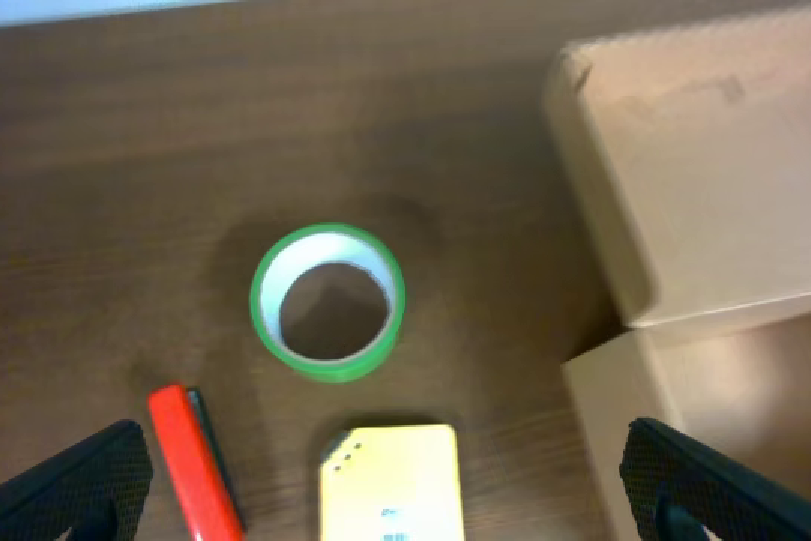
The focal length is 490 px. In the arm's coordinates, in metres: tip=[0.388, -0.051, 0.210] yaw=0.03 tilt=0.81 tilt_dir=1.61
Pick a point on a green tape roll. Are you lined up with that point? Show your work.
Green tape roll: at (320, 245)
Spot straight below the gripper: (391, 448)
Offset right in the picture ≈ -0.045 m
Offset up in the picture ≈ 0.119 m
Picture right, in the arm's axes = (cos(yaw), sin(yaw)) = (cos(0.03), sin(0.03)) = (1.000, 0.030)
Picture up, in the arm's axes = (-sin(yaw), cos(yaw)) = (-0.030, 1.000)
Move = offset right × picture right + offset up × picture up = -0.045 × (1.000, 0.030) + 0.119 × (-0.030, 1.000) = (-0.049, 0.118) m
Target = tip + move = (0.388, -0.051) + (-0.049, 0.118) = (0.339, 0.067) m
Distance to move = √((-0.049)² + 0.118²) = 0.128 m
Lined up (within 0.02 m)? 0.128 ≥ 0.02, so no
